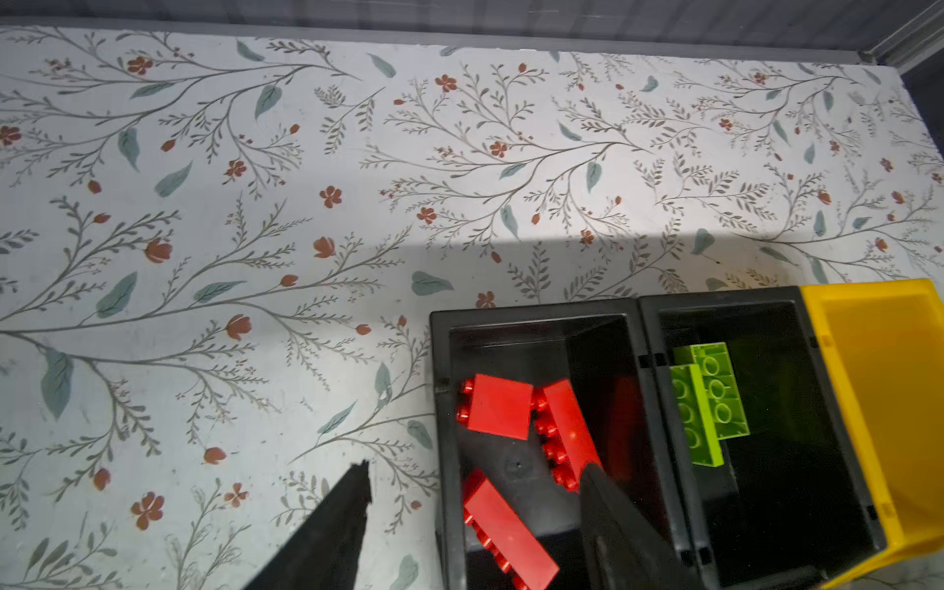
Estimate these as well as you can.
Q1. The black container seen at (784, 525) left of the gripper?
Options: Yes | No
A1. No

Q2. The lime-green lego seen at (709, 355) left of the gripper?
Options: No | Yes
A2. No

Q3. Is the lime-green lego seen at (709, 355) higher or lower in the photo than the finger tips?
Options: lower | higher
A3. higher

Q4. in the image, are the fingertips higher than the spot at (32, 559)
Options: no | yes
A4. yes

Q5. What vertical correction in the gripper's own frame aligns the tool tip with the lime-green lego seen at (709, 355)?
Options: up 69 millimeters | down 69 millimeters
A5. down 69 millimeters

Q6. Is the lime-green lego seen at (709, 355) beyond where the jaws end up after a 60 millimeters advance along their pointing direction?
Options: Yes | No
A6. Yes

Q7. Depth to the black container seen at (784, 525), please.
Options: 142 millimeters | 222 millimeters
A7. 222 millimeters

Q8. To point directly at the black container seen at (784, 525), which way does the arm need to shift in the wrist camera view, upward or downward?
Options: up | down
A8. down

